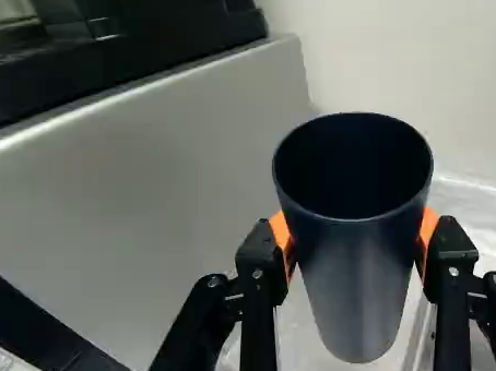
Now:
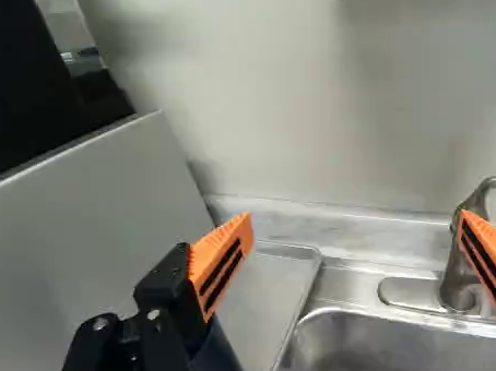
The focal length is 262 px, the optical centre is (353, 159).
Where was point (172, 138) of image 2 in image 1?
[302, 71]
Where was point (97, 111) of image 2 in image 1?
[239, 25]
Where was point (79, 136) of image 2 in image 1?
[221, 51]
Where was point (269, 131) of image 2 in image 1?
[408, 74]
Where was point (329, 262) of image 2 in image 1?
hidden
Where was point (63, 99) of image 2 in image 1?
[210, 2]
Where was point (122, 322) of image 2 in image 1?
on the gripper
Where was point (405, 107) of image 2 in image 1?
out of view
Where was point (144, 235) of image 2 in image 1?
[272, 176]
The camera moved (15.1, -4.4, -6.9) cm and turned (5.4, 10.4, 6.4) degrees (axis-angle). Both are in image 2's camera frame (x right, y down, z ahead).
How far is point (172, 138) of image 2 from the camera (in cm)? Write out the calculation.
Match in image 1: (302, 71)
Lens distortion: small
Without the rotation = (302, 71) rotated by (-5.4, -10.4, -6.4) degrees = (244, 103)
Parallax in x = 244 - 172 = 72 px
Pixels from centre = 244 - 353 = -109 px
Depth = (focal length * move right - pixels from centre * move ahead) / parallax = (262 * 15.1 - (-109) * (-6.9)) / 72 = (3956.2 - 752.1) / 72 = 3204.1 / 72 = 44.5 cm
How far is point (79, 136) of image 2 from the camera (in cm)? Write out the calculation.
Match in image 1: (221, 51)
Lens distortion: too large to triangulate
Depth ≈ 33.5 cm
